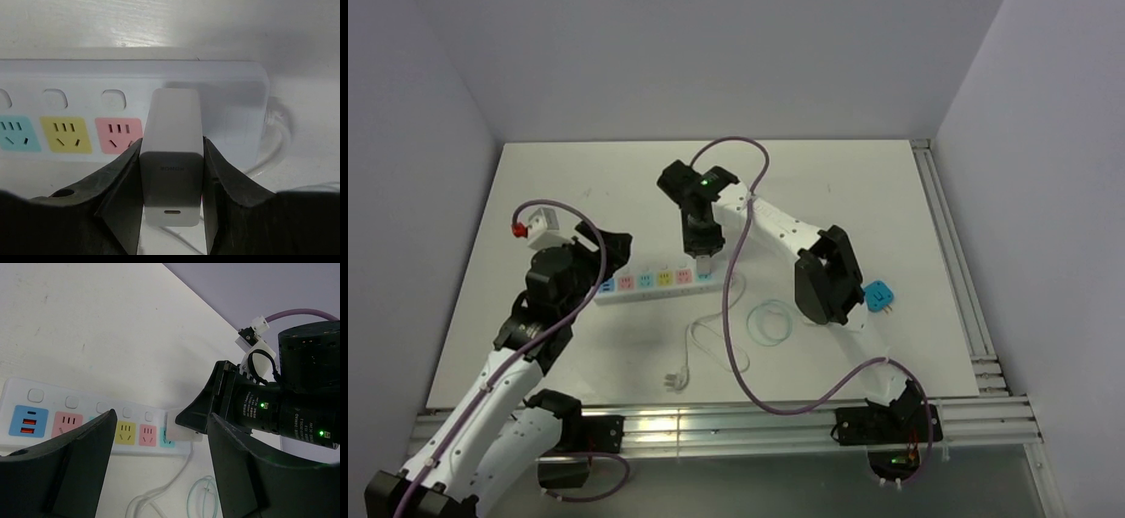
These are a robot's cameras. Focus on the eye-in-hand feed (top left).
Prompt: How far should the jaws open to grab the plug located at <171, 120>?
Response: 0.028 metres

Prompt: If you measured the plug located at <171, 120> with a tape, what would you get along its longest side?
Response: 0.077 metres

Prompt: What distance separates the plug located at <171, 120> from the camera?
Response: 0.134 metres

